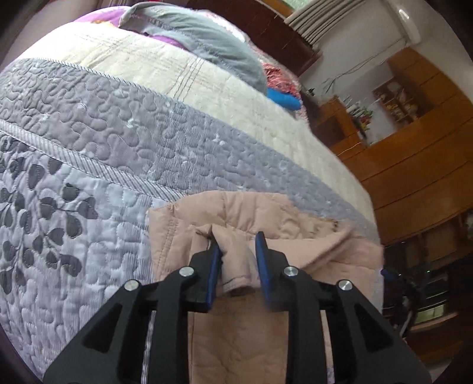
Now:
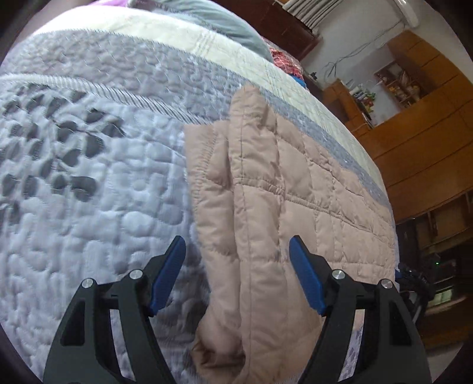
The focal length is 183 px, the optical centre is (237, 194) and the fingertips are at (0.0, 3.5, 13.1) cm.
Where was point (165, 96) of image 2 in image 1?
[134, 165]
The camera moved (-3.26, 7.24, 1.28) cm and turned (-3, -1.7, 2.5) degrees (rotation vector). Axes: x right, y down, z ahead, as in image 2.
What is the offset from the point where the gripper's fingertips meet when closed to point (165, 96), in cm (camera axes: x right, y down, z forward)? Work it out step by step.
Match in image 1: (134, 165)
Lens distortion: too large to triangulate
Estimated depth: about 17.3 cm
Right of the camera: about -8.1 cm
Down from the camera: about -11.1 cm
Offset = (right, down, depth) - fingertips = (-8.1, -11.1, 17.3) - (0.0, 3.5, 13.1) = (-8.1, -14.6, 4.2) cm
Would closing now pinch that exact spot? no
